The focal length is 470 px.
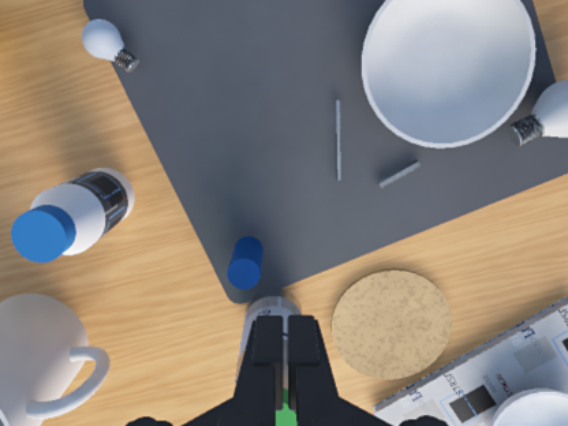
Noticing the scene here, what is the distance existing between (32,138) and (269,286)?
0.209 meters

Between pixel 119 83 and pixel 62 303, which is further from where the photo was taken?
pixel 62 303

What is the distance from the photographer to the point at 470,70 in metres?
0.323

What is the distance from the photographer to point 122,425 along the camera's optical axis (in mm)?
405

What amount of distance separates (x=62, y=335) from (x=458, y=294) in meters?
0.307

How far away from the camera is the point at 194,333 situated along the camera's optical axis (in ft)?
1.254

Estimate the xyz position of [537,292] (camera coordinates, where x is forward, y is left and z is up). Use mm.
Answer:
(374, -201, -63)

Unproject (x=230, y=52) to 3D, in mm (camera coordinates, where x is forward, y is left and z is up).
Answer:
(323, 38, 112)

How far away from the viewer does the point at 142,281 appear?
0.370 metres

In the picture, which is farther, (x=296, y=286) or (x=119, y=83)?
(x=296, y=286)

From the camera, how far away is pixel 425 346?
1.251 ft

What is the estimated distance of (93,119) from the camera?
337 millimetres

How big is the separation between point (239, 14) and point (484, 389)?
348 mm

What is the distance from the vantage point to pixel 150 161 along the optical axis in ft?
1.133

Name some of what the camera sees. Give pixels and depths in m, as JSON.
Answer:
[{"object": "bottle", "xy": [73, 215], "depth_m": 0.268}, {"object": "bulb", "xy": [107, 44], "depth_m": 0.301}, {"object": "cylinder", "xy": [246, 262], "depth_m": 0.313}, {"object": "bowl", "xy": [448, 58], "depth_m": 0.321}, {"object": "coaster", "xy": [391, 324], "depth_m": 0.376}]

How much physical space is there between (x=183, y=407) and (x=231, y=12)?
0.318 metres

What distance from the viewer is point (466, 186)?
13.73 inches
